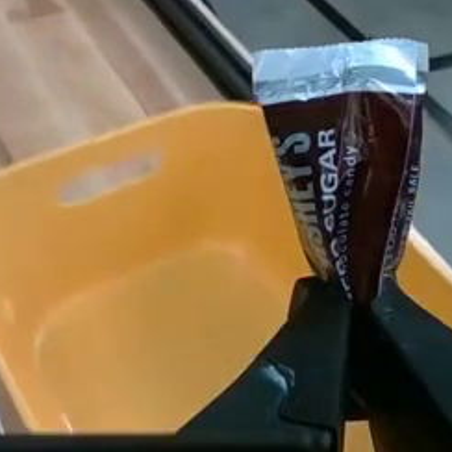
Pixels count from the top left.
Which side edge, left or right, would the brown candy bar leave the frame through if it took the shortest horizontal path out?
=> right
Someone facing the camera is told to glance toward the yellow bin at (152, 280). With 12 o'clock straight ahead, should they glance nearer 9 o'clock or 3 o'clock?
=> 3 o'clock
